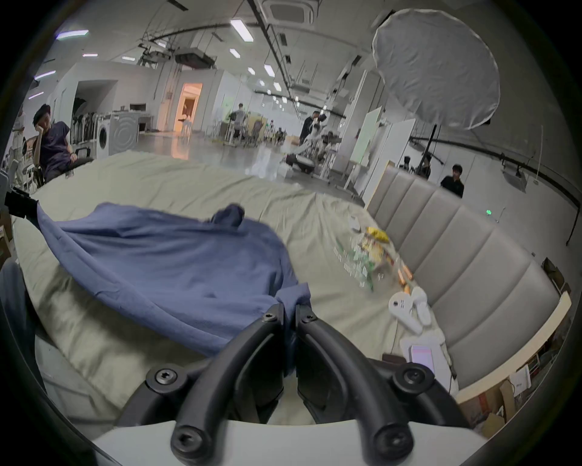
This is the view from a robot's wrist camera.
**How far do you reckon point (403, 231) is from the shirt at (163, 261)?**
86 cm.

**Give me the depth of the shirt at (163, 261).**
30 cm.

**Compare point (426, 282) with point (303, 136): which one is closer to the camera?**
Point (426, 282).

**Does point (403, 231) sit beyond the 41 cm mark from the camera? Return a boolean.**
True

